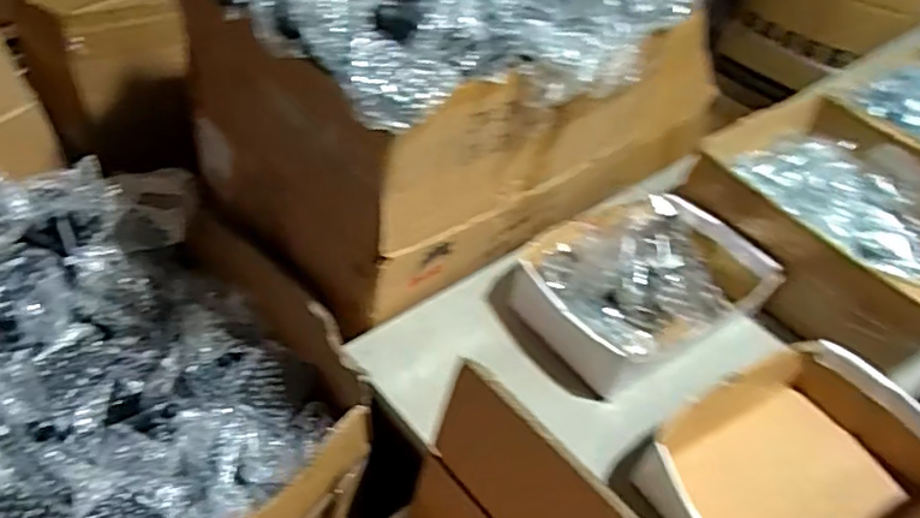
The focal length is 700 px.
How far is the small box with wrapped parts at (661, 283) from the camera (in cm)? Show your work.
Opposite edges: (543, 343), (734, 230)
Real size ≈ 24.6 cm
Size in the image = √((734 - 543)² + (343 - 230)²) = 222 px
Depth = focal length · real size / size in the image = 700 · 24.6 / 222 = 77.6 cm
